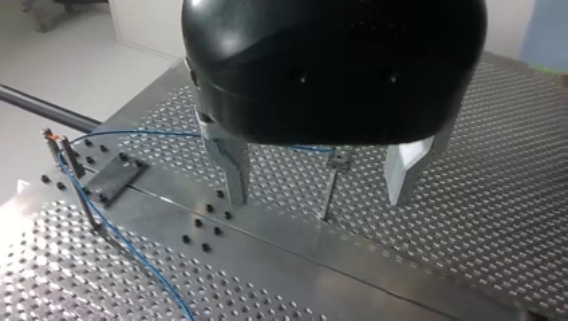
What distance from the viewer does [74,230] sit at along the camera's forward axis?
552 millimetres

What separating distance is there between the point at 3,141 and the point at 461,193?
1711mm

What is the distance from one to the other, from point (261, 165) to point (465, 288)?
1.142 ft

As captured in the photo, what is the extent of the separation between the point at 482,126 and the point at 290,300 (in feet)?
1.72

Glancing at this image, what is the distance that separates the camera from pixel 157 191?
2.002ft

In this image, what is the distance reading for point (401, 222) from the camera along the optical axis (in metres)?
0.61

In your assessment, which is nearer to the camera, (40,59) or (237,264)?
(237,264)

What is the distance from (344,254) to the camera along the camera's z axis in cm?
56.6

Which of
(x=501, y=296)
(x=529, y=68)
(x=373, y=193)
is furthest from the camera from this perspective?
(x=529, y=68)

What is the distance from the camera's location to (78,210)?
57.4 cm

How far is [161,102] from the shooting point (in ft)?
2.47

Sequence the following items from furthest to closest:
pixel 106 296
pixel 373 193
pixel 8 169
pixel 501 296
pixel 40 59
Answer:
pixel 40 59 > pixel 8 169 > pixel 373 193 > pixel 501 296 > pixel 106 296

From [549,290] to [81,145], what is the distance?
73.0 cm

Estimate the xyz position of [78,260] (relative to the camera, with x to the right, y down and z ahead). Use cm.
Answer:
(-26.9, 11.1, 52.2)

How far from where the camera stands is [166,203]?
0.60m

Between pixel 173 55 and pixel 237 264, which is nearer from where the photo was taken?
pixel 237 264

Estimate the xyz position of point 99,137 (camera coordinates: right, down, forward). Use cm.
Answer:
(-31.3, -6.0, 67.8)

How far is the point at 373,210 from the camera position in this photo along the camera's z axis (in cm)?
62.3

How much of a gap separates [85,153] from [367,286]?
478 millimetres

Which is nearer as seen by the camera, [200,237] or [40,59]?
[200,237]

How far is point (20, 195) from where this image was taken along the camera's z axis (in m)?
0.58

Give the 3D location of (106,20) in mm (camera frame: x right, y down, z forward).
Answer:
(-1007, -845, 2262)

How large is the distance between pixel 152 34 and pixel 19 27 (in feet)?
2.60
